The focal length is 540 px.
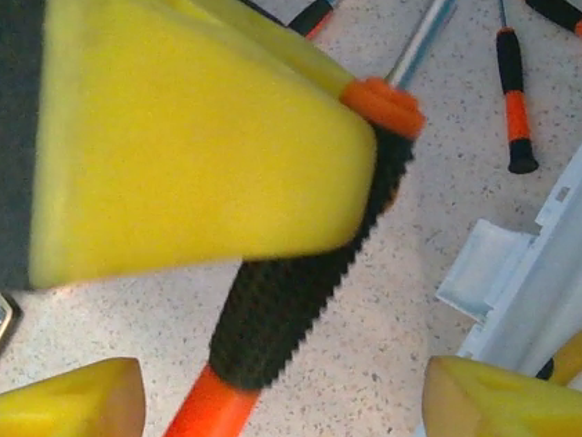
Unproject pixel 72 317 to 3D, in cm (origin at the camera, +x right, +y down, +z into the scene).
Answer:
(-20.0, 9.0, 49.3)

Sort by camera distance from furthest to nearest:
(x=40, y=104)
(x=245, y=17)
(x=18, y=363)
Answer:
(x=18, y=363) > (x=245, y=17) > (x=40, y=104)

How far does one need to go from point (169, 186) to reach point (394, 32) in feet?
1.217

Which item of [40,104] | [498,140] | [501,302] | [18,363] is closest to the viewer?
[40,104]

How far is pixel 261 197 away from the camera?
62mm

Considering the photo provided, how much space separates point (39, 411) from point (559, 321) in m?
0.262

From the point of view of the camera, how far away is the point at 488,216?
315mm

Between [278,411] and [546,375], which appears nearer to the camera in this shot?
[546,375]

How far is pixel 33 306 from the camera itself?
53.1cm

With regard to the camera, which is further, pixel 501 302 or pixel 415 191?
pixel 415 191

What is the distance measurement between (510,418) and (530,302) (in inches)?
7.46

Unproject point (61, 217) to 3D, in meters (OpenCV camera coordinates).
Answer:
(-0.024, 0.000, 0.055)

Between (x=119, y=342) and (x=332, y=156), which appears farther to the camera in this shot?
(x=119, y=342)

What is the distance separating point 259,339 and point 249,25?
4.5cm

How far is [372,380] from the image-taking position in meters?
0.324

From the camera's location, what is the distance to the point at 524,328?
0.831 ft

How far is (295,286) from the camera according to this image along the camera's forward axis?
0.074 meters

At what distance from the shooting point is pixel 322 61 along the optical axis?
81mm

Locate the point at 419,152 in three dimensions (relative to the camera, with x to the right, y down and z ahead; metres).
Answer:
(0.083, -0.043, 0.352)

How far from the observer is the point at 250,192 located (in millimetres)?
61

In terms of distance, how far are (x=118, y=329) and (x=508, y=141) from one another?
33.4 cm

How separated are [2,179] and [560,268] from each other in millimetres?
253

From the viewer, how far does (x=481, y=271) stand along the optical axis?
27.6cm
